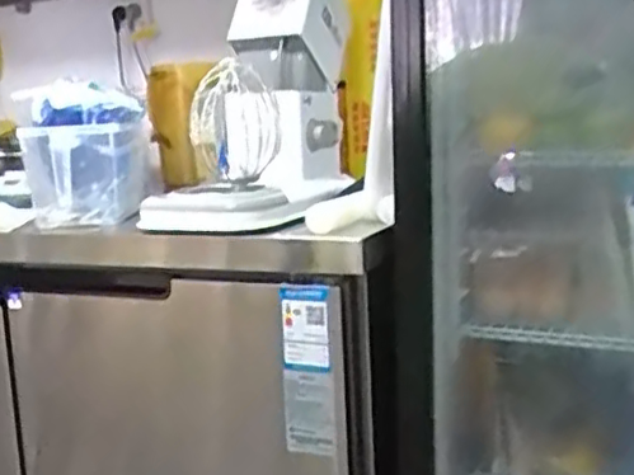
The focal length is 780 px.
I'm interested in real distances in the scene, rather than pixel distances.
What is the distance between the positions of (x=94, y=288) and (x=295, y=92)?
0.487 metres

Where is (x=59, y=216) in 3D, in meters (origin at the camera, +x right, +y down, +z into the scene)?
(-0.419, -0.034, 1.264)

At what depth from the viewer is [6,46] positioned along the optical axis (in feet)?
8.489

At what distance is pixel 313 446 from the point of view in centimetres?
109.1

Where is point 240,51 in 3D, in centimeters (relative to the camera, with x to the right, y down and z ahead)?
(-13.6, -33.2, 139.0)

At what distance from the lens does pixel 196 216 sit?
1170 millimetres

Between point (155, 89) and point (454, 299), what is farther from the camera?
point (155, 89)

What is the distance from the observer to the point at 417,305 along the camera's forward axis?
1.141 meters

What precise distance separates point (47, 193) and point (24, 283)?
18.6 centimetres

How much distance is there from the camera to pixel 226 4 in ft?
7.017

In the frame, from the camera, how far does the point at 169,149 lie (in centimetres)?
208.7

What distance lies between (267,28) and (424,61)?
43.4cm

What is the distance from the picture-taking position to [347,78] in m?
1.676

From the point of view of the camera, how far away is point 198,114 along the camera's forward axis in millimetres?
1210

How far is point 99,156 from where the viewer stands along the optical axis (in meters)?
1.244

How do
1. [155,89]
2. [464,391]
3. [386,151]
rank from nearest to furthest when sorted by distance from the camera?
[386,151]
[464,391]
[155,89]

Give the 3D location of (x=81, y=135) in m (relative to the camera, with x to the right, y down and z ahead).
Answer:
(-0.374, -0.163, 1.239)

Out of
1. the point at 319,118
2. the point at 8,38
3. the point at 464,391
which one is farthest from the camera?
the point at 8,38

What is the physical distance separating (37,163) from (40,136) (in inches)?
1.68

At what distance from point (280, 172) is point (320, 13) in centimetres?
32.1

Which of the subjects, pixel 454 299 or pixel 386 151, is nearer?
pixel 386 151

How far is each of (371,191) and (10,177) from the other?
4.703 ft

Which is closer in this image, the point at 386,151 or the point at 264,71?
the point at 386,151
